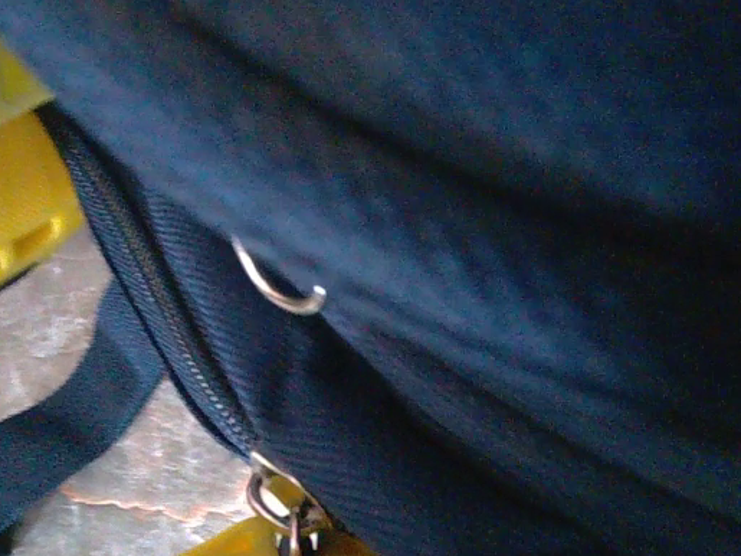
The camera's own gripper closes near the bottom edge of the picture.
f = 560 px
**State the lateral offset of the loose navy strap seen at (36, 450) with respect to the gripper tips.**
left 7.2 centimeters

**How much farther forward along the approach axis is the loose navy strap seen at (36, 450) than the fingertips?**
5.1 centimeters

